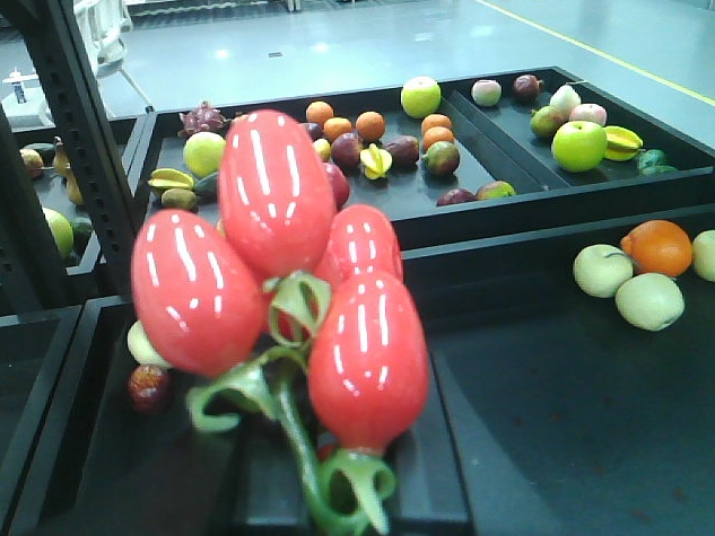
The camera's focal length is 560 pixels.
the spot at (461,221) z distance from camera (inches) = 40
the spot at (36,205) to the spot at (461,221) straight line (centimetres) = 68
